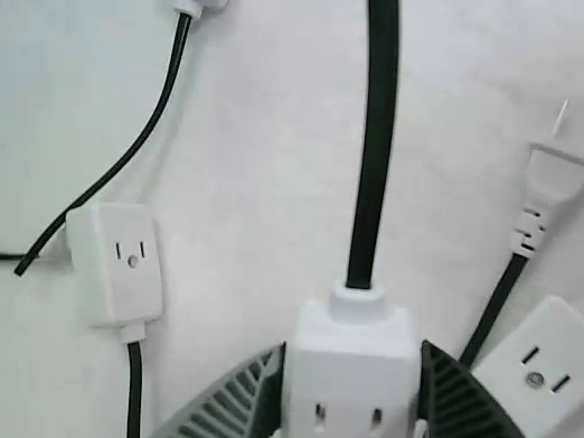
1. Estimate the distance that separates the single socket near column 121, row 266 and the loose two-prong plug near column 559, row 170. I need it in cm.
around 15.2 centimeters
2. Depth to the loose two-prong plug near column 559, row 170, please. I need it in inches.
around 6.2 inches
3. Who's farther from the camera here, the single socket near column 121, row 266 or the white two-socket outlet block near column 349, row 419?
the single socket
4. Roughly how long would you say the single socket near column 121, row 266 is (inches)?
around 1.8 inches
